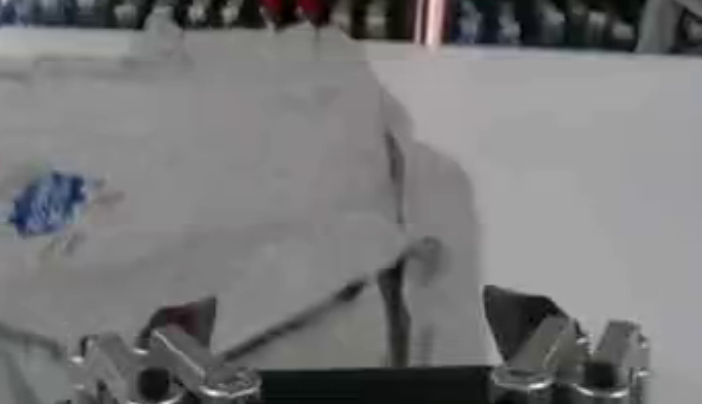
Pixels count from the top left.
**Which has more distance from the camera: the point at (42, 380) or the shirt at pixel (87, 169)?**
shirt at pixel (87, 169)

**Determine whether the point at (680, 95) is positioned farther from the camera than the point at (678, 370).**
Yes

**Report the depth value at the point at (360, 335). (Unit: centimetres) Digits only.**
28.2

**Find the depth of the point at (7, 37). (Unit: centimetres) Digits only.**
56.9

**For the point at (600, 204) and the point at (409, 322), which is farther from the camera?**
point at (600, 204)

